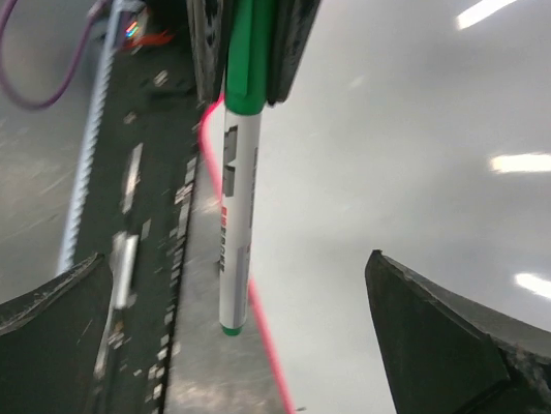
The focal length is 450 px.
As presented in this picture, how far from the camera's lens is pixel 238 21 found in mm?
103

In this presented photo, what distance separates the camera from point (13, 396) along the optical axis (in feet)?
0.254

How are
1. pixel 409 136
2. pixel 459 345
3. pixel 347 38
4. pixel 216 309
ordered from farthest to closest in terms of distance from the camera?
pixel 216 309 > pixel 347 38 > pixel 409 136 > pixel 459 345

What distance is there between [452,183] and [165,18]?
13.83 inches

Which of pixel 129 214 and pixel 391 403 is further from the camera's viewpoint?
pixel 129 214

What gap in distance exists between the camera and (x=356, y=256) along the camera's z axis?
0.312m

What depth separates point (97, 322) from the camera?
0.122 meters

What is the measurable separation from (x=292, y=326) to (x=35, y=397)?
0.284m

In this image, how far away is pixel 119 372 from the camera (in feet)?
1.345

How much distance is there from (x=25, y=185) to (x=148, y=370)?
9.50 inches

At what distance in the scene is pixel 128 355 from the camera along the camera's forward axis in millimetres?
412

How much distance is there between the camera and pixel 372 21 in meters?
0.298

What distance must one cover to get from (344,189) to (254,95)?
0.684ft

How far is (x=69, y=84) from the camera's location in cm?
49.4

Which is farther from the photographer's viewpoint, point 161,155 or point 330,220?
point 161,155

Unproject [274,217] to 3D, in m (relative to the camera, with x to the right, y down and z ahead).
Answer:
(-0.002, 0.009, 0.367)

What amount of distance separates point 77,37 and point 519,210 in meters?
0.491

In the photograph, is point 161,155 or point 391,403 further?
point 161,155

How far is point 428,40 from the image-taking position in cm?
27.2

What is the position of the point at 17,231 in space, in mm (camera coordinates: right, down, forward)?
(-276, 26, 456)

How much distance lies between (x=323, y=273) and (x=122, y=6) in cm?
39.9

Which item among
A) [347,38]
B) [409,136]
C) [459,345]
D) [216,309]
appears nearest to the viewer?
[459,345]

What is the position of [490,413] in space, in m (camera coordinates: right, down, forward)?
(0.035, 0.033, 0.074)
